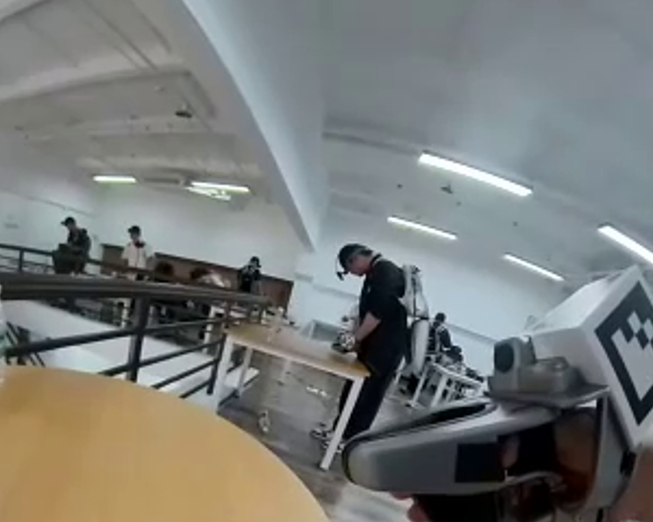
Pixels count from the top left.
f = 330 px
Input: depth from camera for the surface at (405,177)
Output: About 5.7m.
Input: Who is nearer to the camera, the surface at (105,475) or the surface at (175,312)?
Output: The surface at (105,475).
Input: The surface at (179,418) is how far from the camera?
Output: About 0.6m.
Input: Length of the straight line joining the surface at (405,177) and the surface at (105,475)?
Output: About 5.8m.
Input: What's the camera depth reading for the surface at (131,155)?
Output: About 5.9m.
